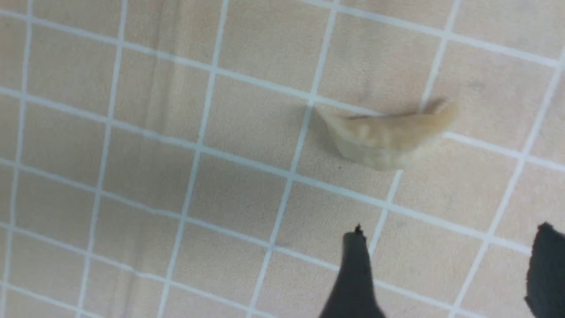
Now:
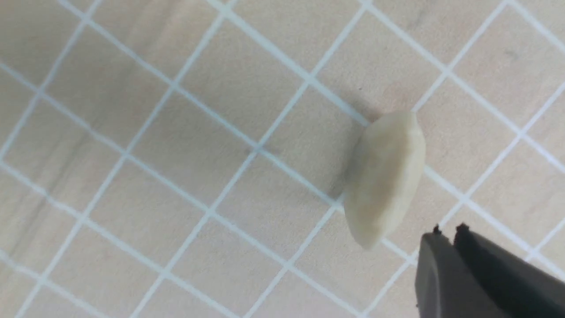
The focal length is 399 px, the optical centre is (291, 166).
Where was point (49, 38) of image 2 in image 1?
[85, 212]
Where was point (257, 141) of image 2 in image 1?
[268, 241]
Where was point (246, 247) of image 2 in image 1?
out of view
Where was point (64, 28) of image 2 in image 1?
[92, 201]
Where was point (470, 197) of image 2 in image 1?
[493, 233]
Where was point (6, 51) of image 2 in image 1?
[60, 231]
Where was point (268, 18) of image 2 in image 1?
[237, 138]
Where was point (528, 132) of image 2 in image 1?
[530, 152]
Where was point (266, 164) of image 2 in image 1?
[283, 258]
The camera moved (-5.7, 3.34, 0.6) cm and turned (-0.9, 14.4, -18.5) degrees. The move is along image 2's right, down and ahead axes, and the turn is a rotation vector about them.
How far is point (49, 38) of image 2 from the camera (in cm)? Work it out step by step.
In image 1: (85, 212)
Lens distortion: small
With the camera's turn undone = (85, 212) rotated by (0.9, -14.4, 18.5) degrees = (-67, 115)
Disparity in x = -67 - 49 = -116 px
Pixels from centre = -67 - 291 = -358 px
Depth = (focal length * move right - pixels from centre * move ahead) / disparity = (399 * (-5.7) - (-358) * 0.6) / (-116) = (-2274.3 - (-214.8)) / (-116) = -2059.5 / (-116) = 17.8 cm
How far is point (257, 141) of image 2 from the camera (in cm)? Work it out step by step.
In image 1: (268, 241)
Lens distortion: small
With the camera's turn undone = (268, 241) rotated by (0.9, -14.4, 18.5) degrees = (142, 210)
Disparity in x = 142 - 257 = -115 px
Pixels from centre = 142 - 291 = -149 px
Depth = (focal length * move right - pixels from centre * move ahead) / disparity = (399 * (-5.7) - (-149) * 0.6) / (-115) = (-2274.3 - (-89.4)) / (-115) = -2184.9 / (-115) = 19.0 cm
